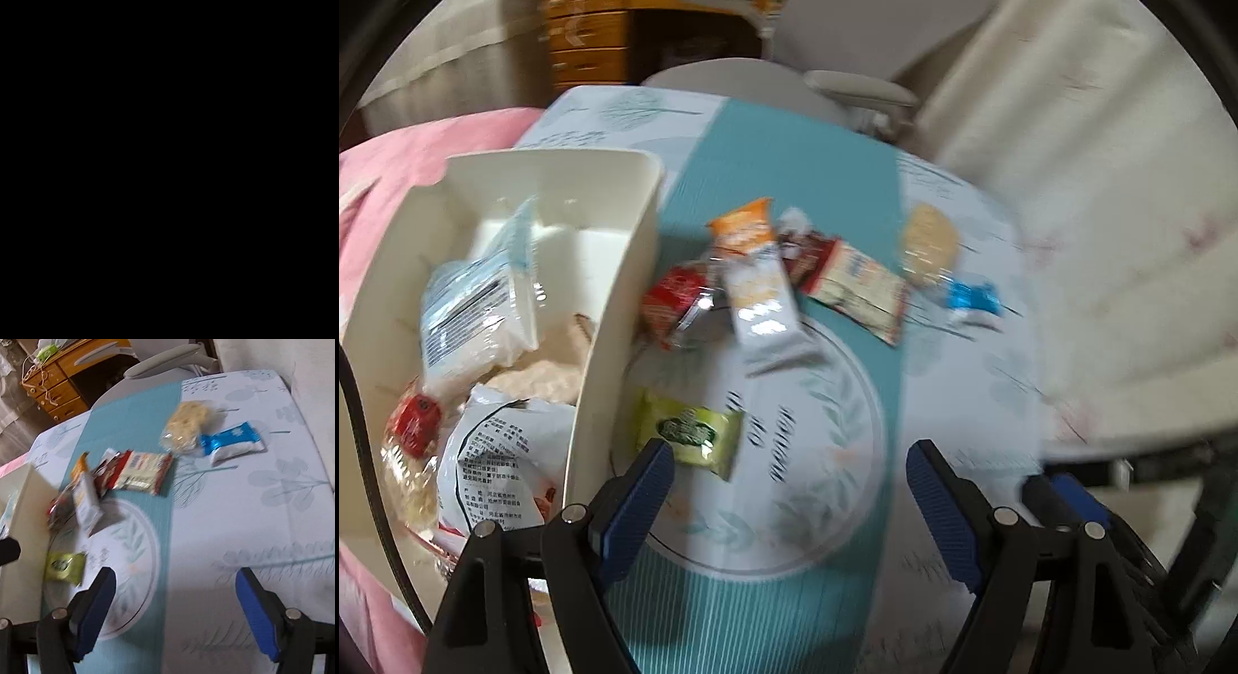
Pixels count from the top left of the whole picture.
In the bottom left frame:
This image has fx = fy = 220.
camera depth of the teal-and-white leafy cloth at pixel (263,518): 22.8 cm
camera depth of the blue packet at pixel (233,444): 26.4 cm
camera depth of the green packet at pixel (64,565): 27.0 cm
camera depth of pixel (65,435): 47.4 cm
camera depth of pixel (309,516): 20.8 cm
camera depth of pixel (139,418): 38.7 cm
